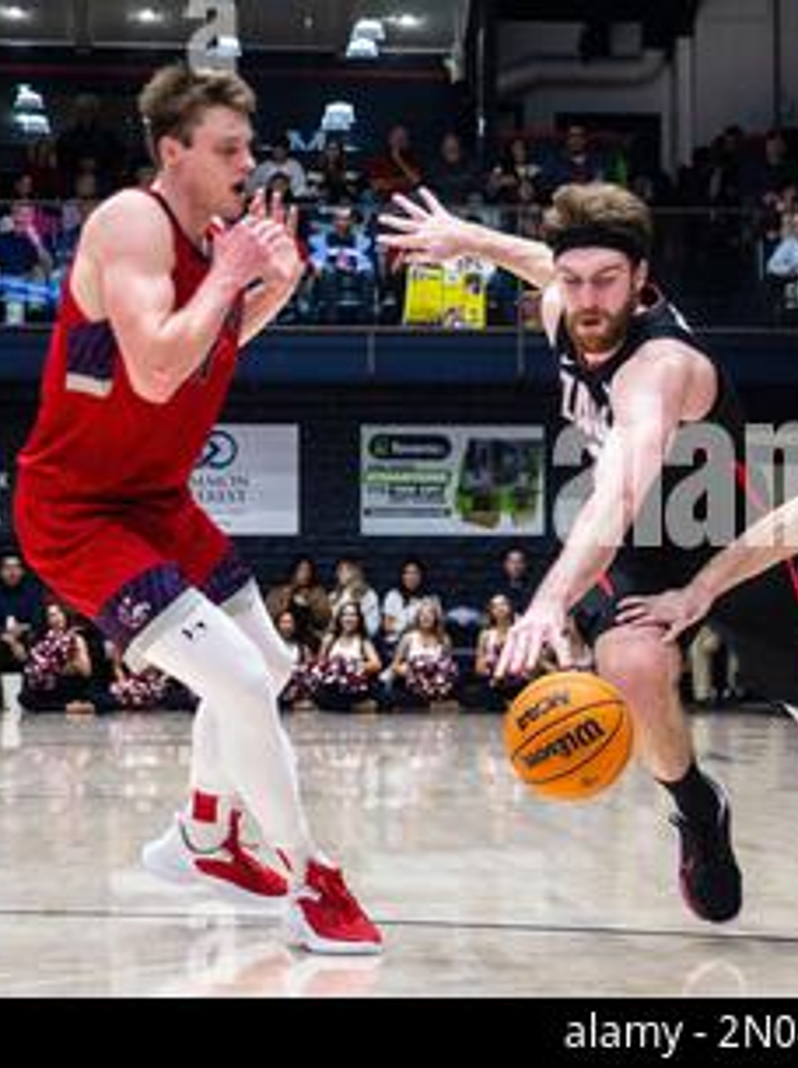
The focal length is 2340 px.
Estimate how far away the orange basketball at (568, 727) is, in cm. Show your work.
Edge pixels: (501, 734), (634, 734)
Physical size ≈ 27.0 cm
Size in pixels = 634 - 501 = 133 px
Depth = focal length · physical size / size in pixels = 2340 · 27.0 / 133 = 475.0 cm
